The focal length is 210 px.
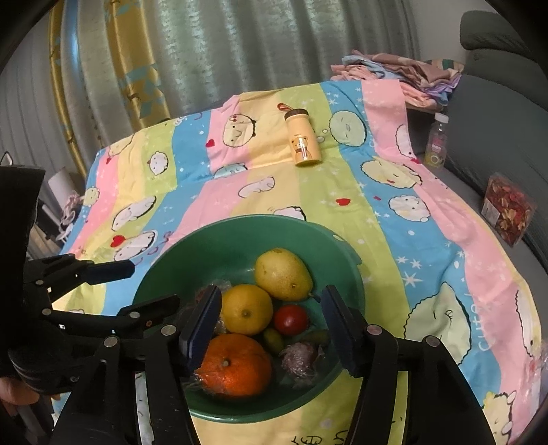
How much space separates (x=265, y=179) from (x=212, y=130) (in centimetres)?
24.5

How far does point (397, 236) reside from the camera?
27.9 cm

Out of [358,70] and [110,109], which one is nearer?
[358,70]

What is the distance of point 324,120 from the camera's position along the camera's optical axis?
494 millimetres

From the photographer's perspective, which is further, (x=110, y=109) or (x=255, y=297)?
(x=110, y=109)

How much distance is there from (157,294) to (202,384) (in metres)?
0.108

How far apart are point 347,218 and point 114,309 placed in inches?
16.39

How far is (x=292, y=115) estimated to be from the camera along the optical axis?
458 mm

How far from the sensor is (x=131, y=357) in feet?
0.180

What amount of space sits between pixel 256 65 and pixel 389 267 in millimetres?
1007

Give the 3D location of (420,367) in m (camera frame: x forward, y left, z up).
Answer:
(0.052, -0.055, -0.050)

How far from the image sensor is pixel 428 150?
1.411ft

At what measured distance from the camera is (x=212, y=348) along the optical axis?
15.2 cm

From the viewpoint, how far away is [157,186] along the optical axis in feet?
1.943

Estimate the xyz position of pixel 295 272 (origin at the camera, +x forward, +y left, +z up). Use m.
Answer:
(0.209, -0.023, -0.039)

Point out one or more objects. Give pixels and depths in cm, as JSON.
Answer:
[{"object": "green bowl", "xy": [240, 236], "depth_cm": 24.7}, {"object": "pear", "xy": [283, 275], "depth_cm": 20.6}, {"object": "lemon", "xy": [247, 309], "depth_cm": 17.6}]

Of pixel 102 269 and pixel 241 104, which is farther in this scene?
pixel 241 104

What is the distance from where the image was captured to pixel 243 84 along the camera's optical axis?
0.793 meters
